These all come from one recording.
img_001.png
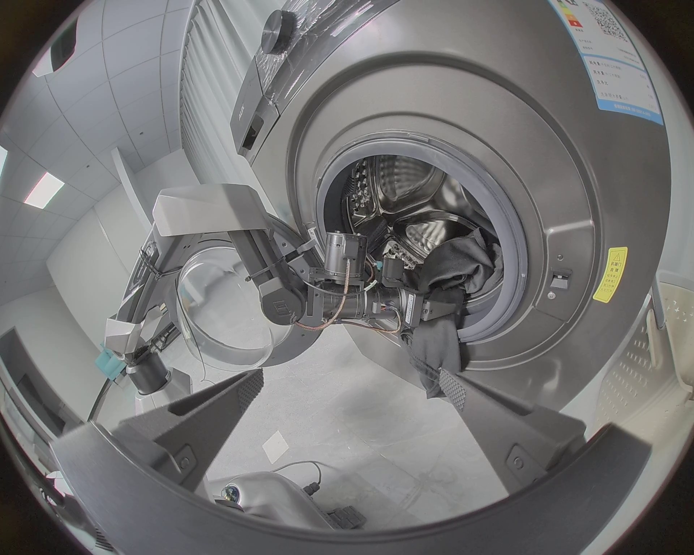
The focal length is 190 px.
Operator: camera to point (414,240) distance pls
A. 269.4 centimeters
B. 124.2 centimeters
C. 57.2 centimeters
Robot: C.
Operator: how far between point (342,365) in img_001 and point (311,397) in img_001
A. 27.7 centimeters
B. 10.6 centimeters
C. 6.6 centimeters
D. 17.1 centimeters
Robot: D.
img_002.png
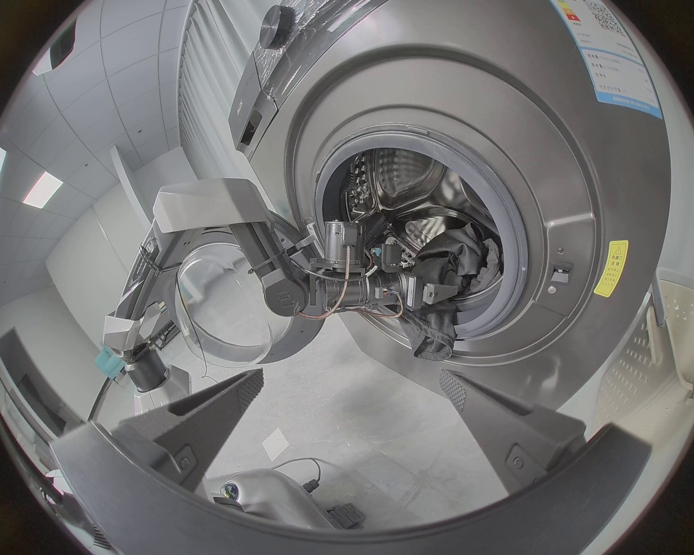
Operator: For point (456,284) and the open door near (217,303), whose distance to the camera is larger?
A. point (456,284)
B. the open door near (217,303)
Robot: B.
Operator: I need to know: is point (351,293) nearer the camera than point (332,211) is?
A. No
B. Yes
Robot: B.
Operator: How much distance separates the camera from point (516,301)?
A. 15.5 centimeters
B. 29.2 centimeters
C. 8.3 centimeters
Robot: A.
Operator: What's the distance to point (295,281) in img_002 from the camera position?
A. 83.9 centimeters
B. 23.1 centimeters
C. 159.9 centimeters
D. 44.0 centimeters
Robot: B.
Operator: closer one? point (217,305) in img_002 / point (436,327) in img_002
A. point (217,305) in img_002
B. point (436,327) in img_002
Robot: B.
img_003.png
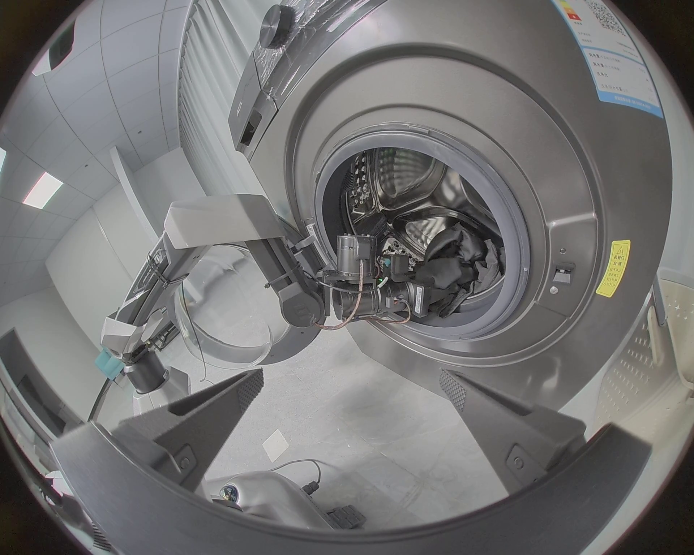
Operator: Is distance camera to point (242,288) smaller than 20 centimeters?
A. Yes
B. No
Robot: B.
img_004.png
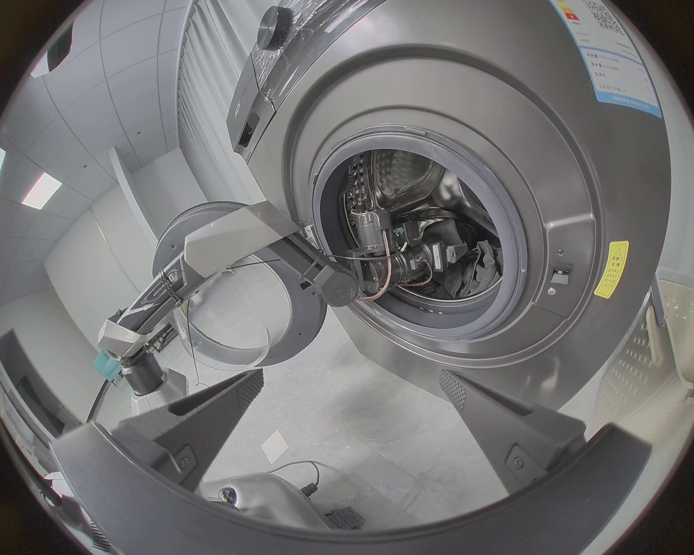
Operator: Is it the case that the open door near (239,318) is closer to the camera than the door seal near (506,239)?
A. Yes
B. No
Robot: B.
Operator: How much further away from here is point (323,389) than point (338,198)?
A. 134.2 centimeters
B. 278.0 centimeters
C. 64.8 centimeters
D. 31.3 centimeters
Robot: D.
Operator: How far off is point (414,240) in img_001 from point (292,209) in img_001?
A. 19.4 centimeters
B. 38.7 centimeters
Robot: B.
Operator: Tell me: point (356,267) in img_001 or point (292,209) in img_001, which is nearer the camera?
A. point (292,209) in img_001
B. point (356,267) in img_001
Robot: B.
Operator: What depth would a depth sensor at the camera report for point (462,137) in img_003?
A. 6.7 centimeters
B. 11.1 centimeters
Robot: B.
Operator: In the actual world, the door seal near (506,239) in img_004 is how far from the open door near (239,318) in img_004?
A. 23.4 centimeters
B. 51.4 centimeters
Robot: B.
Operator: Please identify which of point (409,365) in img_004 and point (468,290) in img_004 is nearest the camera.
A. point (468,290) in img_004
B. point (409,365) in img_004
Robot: A.
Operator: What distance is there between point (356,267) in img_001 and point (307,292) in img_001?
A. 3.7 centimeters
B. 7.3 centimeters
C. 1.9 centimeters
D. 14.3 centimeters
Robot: B.
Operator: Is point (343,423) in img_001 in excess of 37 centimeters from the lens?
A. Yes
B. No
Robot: A.
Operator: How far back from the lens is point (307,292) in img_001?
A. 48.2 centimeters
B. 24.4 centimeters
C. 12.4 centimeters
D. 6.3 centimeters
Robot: B.
